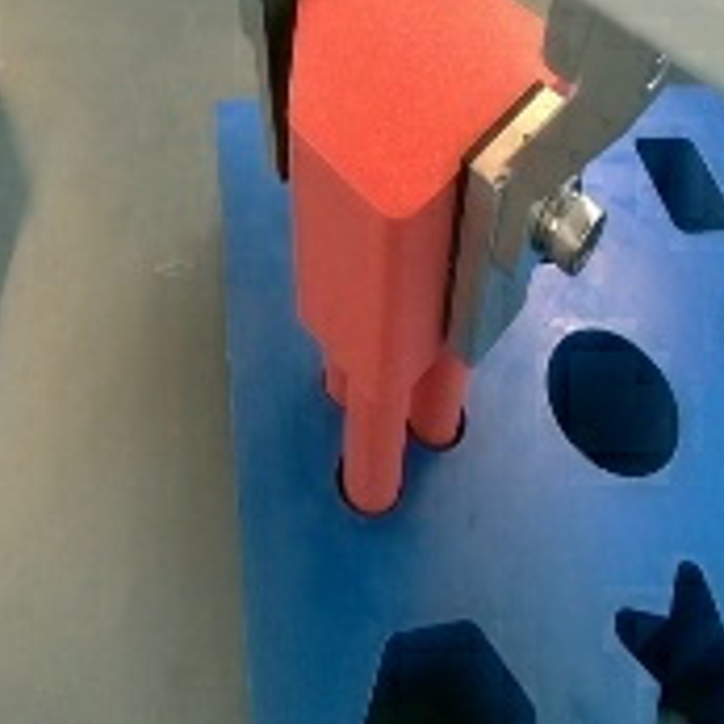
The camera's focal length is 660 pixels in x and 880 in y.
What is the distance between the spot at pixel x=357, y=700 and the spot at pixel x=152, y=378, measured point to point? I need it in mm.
136 millimeters
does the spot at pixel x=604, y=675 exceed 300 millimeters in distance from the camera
No.
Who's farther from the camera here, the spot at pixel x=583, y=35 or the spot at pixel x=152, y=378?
The spot at pixel x=152, y=378 lies farther out.
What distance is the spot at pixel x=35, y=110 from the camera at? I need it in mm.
Depth: 315 millimeters.
